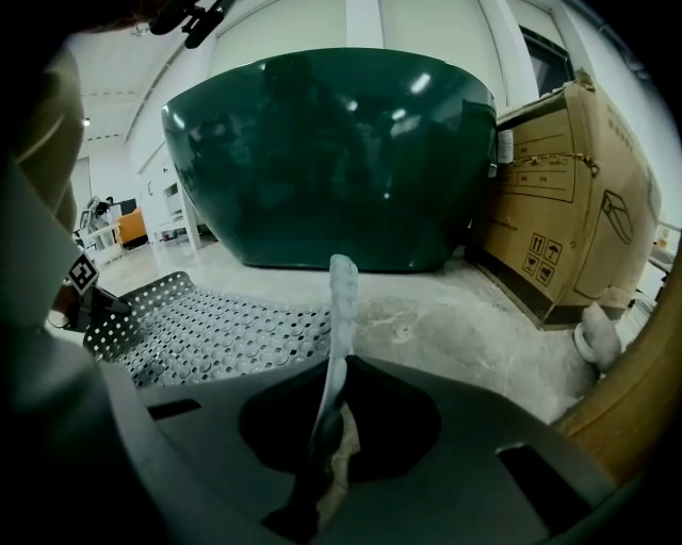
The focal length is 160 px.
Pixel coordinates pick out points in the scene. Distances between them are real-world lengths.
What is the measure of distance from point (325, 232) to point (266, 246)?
169mm

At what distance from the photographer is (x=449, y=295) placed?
0.334m

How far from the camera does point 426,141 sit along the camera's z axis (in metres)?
0.216

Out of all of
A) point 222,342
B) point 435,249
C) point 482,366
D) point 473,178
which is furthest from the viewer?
point 435,249

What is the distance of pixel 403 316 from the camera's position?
0.279 meters

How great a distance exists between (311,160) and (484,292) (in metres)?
0.503

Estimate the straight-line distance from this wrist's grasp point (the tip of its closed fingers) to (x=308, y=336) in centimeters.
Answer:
14.2

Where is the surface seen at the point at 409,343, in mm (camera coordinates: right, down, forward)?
(101, 105, 225)

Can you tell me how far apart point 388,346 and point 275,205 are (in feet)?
1.143

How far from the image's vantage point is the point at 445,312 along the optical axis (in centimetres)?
28.3

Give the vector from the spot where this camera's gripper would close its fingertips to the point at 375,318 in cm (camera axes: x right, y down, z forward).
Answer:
(6.4, 2.6, 17.0)

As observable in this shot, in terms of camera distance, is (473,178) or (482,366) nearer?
(482,366)

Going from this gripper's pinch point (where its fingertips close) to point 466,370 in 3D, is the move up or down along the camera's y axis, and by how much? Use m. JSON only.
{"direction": "down", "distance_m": 0.081}

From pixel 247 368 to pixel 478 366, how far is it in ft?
1.060

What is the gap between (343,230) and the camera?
0.349m

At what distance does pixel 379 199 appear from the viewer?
0.298 meters

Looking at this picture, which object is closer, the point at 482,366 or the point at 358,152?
the point at 482,366

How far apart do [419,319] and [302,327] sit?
0.206 m

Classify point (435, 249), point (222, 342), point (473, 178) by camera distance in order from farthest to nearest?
1. point (435, 249)
2. point (473, 178)
3. point (222, 342)

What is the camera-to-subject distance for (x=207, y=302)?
0.965ft

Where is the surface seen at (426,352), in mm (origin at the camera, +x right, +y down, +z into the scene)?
(122, 115, 207)

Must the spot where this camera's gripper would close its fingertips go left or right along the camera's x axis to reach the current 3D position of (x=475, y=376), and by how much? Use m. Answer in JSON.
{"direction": "right", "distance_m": 0.187}

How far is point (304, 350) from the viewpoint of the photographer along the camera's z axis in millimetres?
212

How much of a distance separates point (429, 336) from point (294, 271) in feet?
1.192

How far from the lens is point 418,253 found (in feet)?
1.258

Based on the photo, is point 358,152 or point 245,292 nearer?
point 358,152

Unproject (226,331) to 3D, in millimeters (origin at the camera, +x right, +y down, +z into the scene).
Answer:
(-200, 98, 231)
